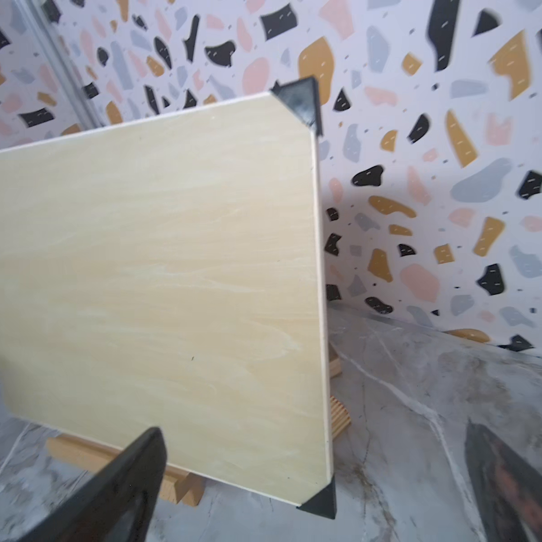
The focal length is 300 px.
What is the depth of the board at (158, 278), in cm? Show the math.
Real size ≈ 29.4 cm
Edges: (126, 123), (200, 474)
Size in pixels = sqrt((200 - 126)^2 + (474 - 123)^2) = 359 px
Distance from the camera = focal length * real size / size in pixels = 300 * 29.4 / 359 = 24.6 cm
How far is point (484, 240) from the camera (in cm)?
36.0
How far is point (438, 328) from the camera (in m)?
0.458
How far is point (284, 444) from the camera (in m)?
0.244
